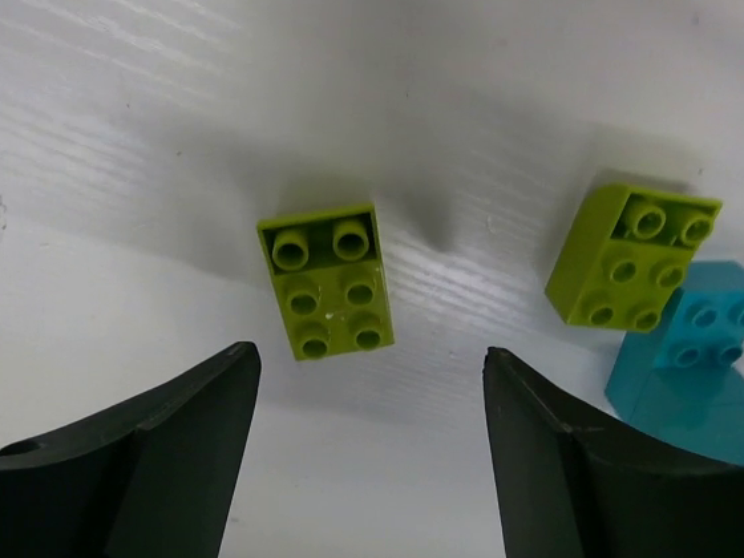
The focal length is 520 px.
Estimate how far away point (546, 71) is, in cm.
13.9
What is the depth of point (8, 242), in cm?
14.8
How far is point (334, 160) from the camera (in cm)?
14.6
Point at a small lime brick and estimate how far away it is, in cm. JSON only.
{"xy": [634, 239], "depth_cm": 15.1}
